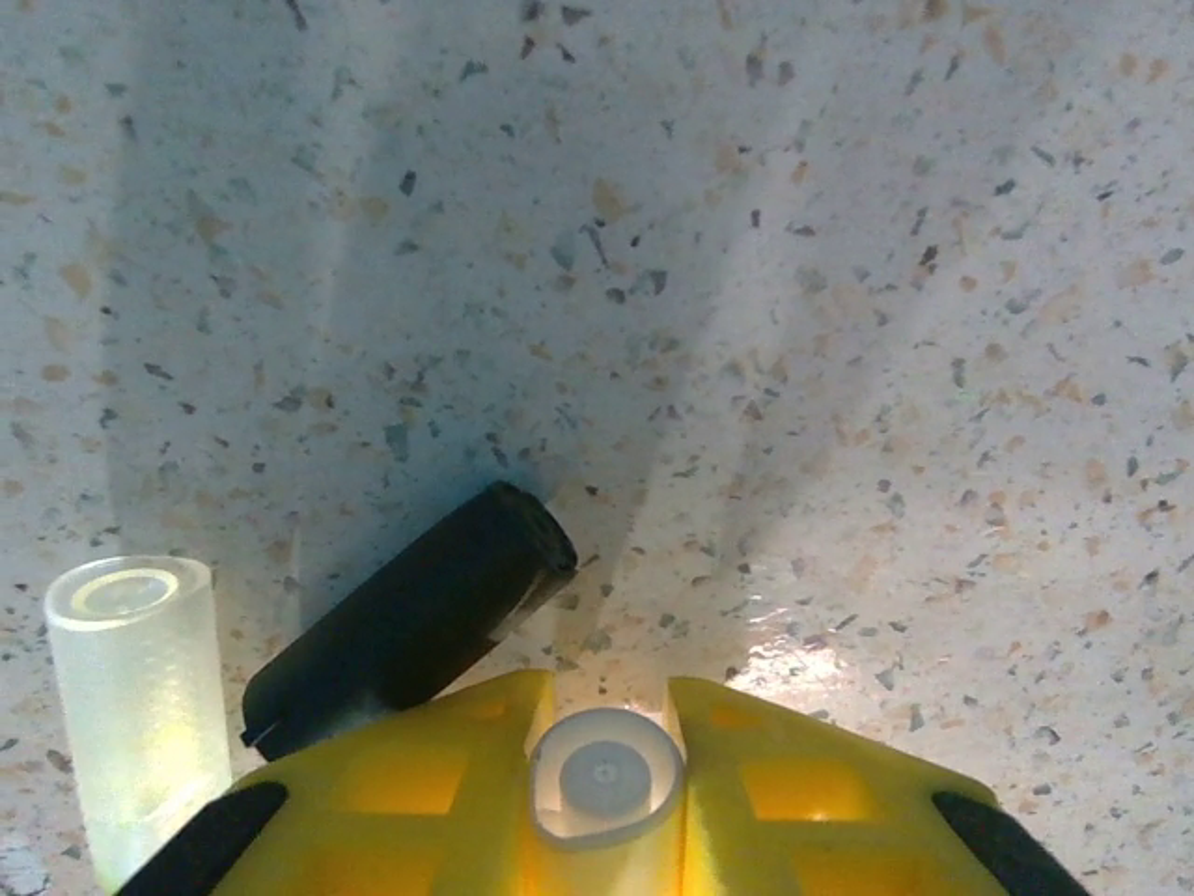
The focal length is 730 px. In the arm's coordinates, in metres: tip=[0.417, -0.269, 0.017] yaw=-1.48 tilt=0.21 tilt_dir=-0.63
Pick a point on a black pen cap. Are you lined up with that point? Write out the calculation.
Black pen cap: pixel (422, 615)
Spot straight below the gripper: (606, 713)
Offset right in the image ≈ -0.021 m
Offset up in the image ≈ 0.022 m
Image right, in the arm's axes = (cos(yaw), sin(yaw)) = (cos(-1.48), sin(-1.48)) = (0.091, -0.996)
Image up, in the arm's axes = (-sin(yaw), cos(yaw)) = (0.996, 0.091)
Move = offset right · image right + offset up · image up = -0.021 · (0.091, -0.996) + 0.022 · (0.996, 0.091) = (0.020, 0.023) m
Goal = tip + move = (0.417, -0.269) + (0.020, 0.023) = (0.437, -0.246) m
Distance to move = √(0.020² + 0.023²) = 0.030 m
Lined up (within 0.02 m)? 0.030 ≥ 0.02, so no
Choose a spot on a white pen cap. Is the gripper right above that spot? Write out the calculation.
White pen cap: pixel (607, 783)
Spot straight below the gripper: (606, 713)
Offset right in the image ≈ -0.003 m
Offset up in the image ≈ 0.003 m
Image right, in the arm's axes = (cos(yaw), sin(yaw)) = (cos(-1.48), sin(-1.48)) = (0.091, -0.996)
Image up, in the arm's axes = (-sin(yaw), cos(yaw)) = (0.996, 0.091)
Move = offset right · image right + offset up · image up = -0.003 · (0.091, -0.996) + 0.003 · (0.996, 0.091) = (0.003, 0.003) m
Goal = tip + move = (0.417, -0.269) + (0.003, 0.003) = (0.420, -0.266) m
Distance to move = √(0.003² + 0.003²) = 0.004 m
Lined up (within 0.02 m)? 0.004 < 0.02, so yes
